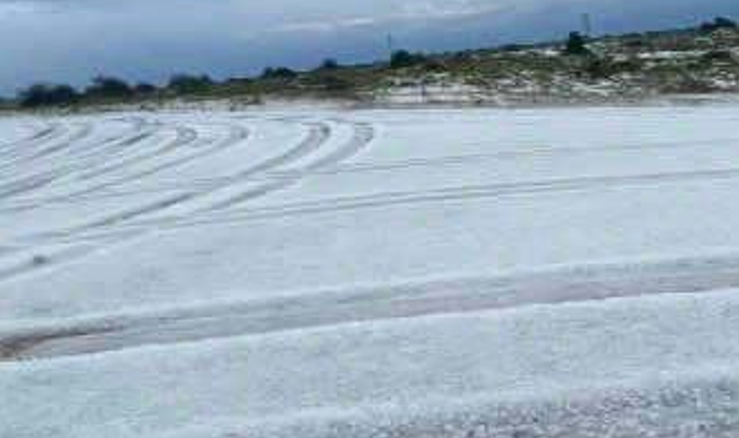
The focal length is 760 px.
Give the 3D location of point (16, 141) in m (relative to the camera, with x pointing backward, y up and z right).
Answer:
(-18.53, 1.81, -8.03)

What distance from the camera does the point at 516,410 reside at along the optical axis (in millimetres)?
3213

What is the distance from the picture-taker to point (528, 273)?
16.3 ft

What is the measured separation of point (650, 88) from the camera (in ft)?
58.8

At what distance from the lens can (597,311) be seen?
4173mm

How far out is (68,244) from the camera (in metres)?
7.11

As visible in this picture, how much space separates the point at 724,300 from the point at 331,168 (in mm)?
6571

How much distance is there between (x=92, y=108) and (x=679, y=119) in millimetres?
23865

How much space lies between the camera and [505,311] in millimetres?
4313

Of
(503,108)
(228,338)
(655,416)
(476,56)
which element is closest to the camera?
(655,416)

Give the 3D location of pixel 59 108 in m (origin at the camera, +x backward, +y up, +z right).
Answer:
(-33.61, 4.72, -12.90)

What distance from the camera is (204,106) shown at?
24.6 m

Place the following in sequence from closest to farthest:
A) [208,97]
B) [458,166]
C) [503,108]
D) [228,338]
1. [228,338]
2. [458,166]
3. [503,108]
4. [208,97]

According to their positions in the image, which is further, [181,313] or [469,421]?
[181,313]

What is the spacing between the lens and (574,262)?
16.8ft

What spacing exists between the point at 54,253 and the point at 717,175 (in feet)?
21.1

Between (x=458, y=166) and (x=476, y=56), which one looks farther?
(x=476, y=56)

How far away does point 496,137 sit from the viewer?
38.3 feet

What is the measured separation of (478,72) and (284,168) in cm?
1601

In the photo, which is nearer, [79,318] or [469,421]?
[469,421]

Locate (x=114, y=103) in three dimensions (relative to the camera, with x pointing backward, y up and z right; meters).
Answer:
(-31.84, 4.68, -10.09)

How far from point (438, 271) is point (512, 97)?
45.0 feet

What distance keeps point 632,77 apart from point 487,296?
17.8 meters
